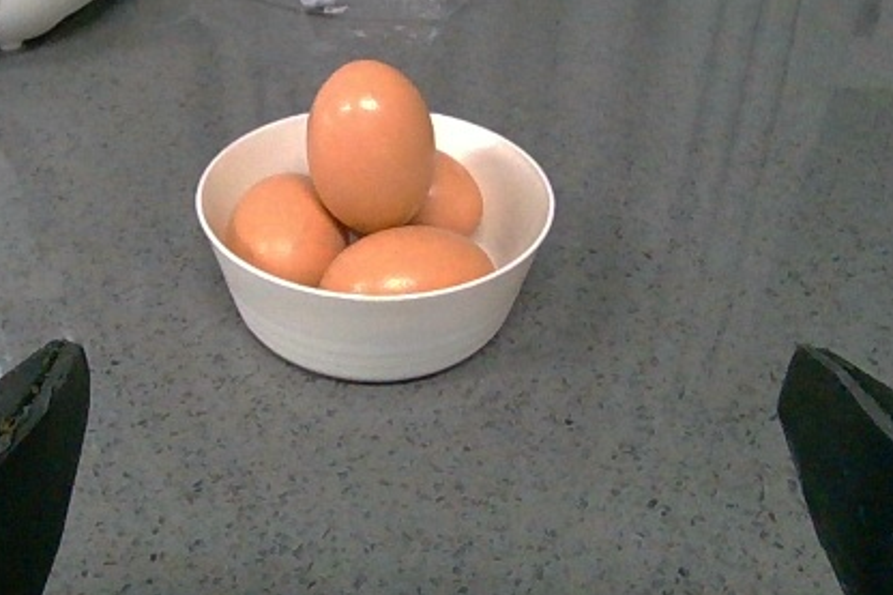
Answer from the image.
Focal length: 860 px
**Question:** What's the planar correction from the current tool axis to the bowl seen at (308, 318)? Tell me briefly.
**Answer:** Move 21 mm left and 91 mm down.

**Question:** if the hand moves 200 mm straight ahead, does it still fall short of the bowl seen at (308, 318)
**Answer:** No.

